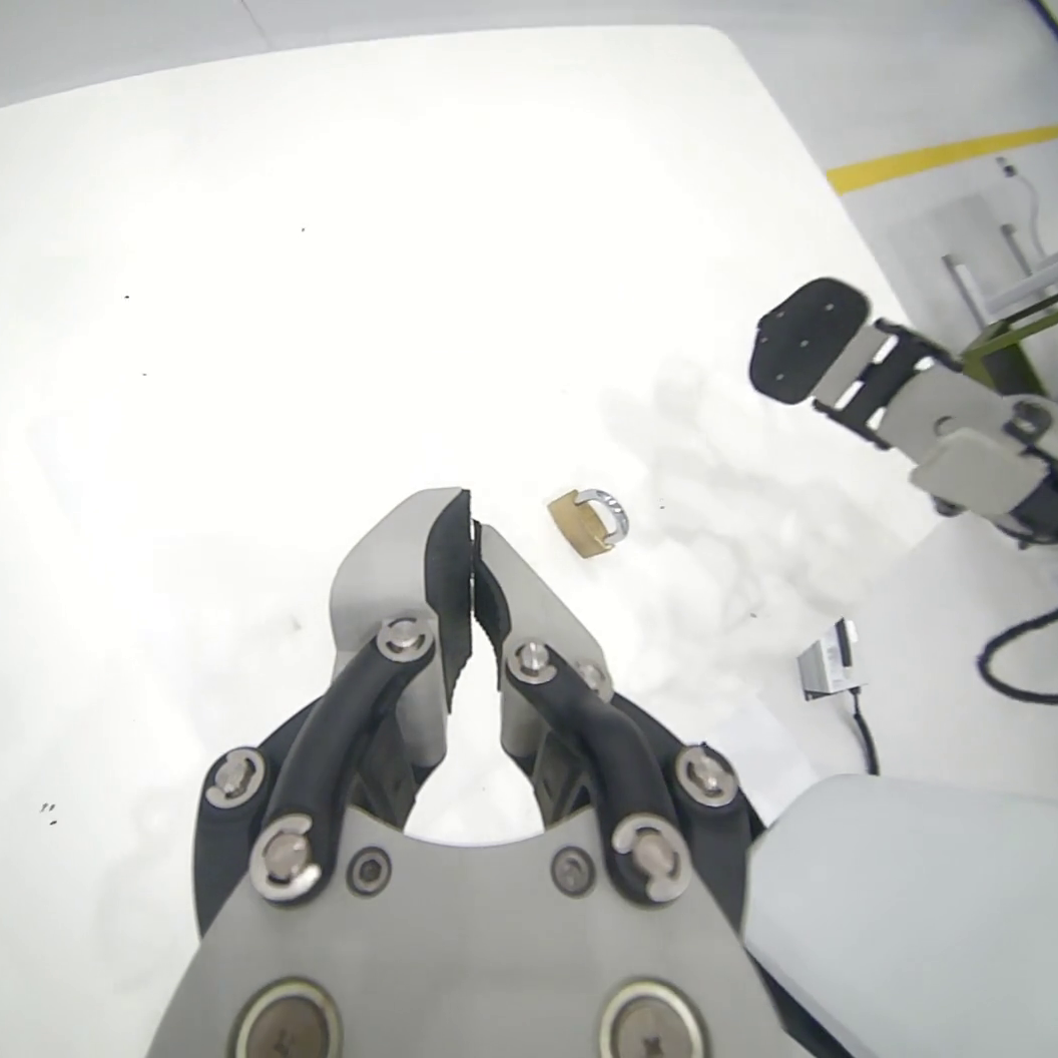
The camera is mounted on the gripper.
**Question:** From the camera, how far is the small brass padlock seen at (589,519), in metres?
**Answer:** ~0.319 m.

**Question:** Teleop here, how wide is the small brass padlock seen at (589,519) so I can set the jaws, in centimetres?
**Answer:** ~4.4 cm.

